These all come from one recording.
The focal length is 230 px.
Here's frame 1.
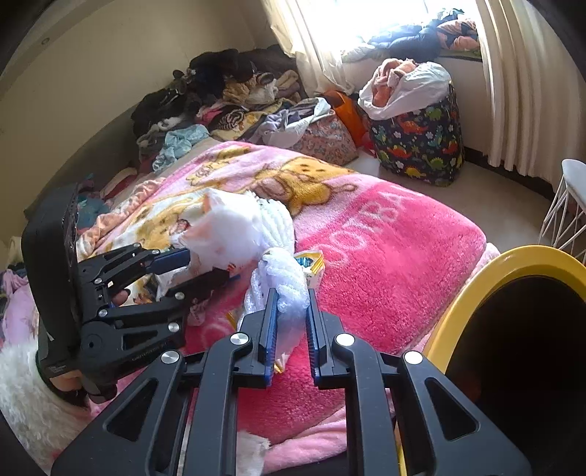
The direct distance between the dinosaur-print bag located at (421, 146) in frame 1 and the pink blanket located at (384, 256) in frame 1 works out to 36.8 inches.
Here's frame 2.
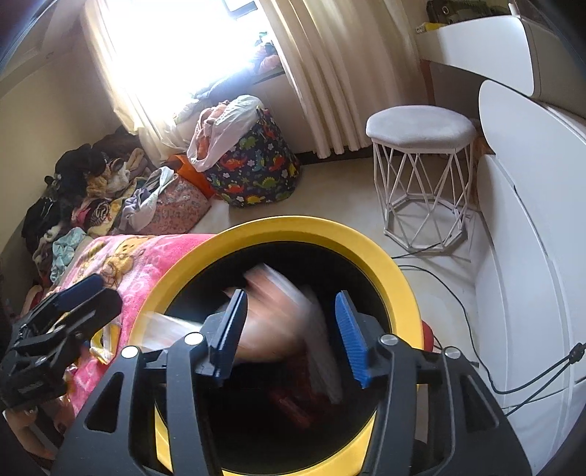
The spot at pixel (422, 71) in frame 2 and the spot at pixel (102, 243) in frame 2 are 62.1 inches apart.
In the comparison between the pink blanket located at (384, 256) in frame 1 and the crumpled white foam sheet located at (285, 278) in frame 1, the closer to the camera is the crumpled white foam sheet.
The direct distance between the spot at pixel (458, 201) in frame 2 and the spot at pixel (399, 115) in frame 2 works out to 17.2 inches.
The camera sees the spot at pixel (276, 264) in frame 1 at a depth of 5.4 inches.
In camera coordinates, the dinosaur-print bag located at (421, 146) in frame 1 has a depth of 33.5 inches.
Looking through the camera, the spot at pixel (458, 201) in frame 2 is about 28.4 inches away.
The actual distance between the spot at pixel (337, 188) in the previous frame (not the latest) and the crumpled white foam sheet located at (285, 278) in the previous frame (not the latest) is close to 8.7 inches.
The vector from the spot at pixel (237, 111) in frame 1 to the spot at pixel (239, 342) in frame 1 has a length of 68.4 inches.
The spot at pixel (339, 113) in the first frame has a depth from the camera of 51.3 inches.
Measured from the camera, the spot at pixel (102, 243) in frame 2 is 23.7 inches away.
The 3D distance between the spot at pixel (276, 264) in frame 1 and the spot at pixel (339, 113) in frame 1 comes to 58.5 inches.
